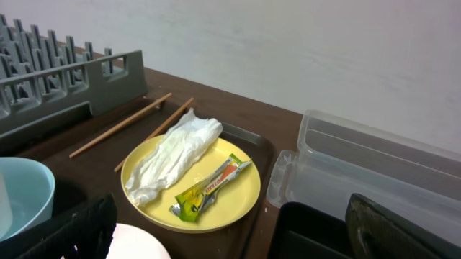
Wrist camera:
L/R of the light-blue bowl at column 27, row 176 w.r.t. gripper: Left.
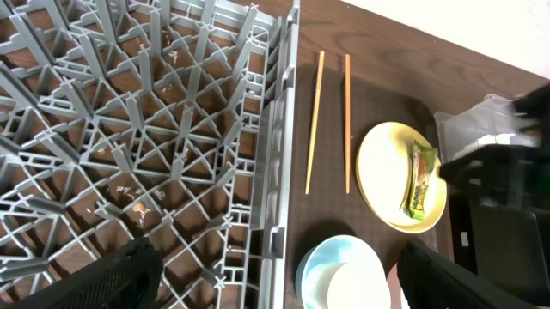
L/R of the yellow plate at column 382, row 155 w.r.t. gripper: Right.
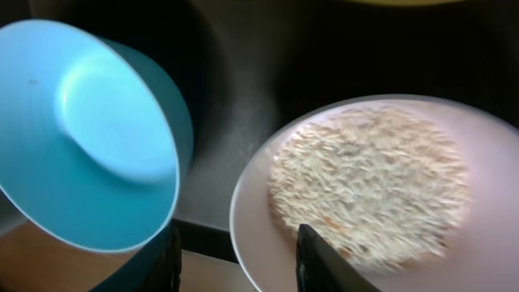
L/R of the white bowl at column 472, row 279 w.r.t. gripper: Right.
